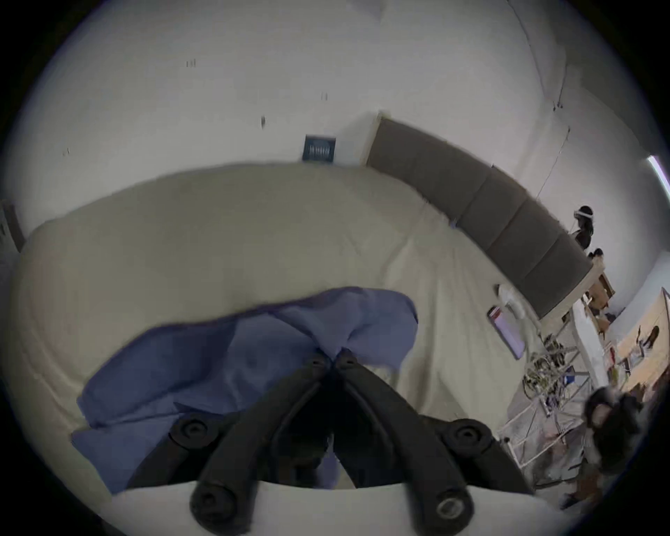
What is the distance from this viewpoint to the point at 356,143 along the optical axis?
98.0 cm

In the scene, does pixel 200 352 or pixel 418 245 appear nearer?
pixel 200 352

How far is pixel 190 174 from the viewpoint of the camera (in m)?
0.527

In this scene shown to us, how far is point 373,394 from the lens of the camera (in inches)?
2.69

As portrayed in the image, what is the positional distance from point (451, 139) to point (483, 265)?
1.376 m

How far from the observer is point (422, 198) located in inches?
28.56

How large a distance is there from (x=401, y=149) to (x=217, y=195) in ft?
2.535

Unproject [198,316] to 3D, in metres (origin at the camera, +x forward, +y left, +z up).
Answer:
(0.236, 0.198, -0.069)

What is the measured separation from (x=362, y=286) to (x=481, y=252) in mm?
510

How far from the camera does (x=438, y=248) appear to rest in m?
0.514

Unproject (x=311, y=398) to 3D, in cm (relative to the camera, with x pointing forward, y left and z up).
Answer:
(7.5, 1.1, -5.7)

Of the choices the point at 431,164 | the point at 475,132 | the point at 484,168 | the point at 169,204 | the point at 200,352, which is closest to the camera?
the point at 200,352

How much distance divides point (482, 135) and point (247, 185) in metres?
1.716

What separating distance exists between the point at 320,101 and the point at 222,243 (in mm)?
837

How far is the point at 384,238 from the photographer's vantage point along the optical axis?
482mm

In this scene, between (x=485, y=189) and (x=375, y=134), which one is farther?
(x=375, y=134)

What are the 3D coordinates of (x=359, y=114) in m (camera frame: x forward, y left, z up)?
(0.849, -0.131, 0.825)

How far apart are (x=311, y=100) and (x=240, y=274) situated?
0.869 metres

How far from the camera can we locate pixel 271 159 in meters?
0.815

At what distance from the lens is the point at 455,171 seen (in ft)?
1.937

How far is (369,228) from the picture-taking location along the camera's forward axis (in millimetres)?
498

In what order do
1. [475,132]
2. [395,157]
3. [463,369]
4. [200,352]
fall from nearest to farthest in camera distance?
[200,352], [463,369], [395,157], [475,132]
